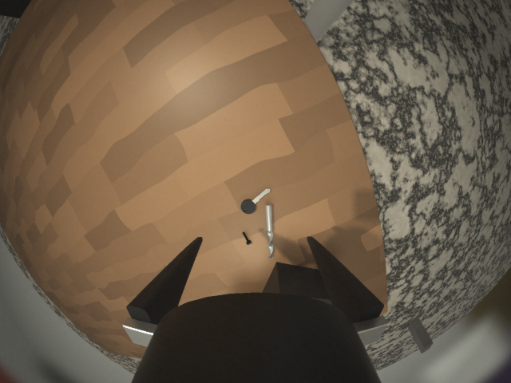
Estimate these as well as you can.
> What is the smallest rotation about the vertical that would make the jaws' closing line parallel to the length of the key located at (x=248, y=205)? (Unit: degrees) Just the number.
51
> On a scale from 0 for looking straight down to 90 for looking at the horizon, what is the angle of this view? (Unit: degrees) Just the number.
20
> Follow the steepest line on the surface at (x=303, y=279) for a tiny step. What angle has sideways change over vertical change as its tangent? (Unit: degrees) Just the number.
0
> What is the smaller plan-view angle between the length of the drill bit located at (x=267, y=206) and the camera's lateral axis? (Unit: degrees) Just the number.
86
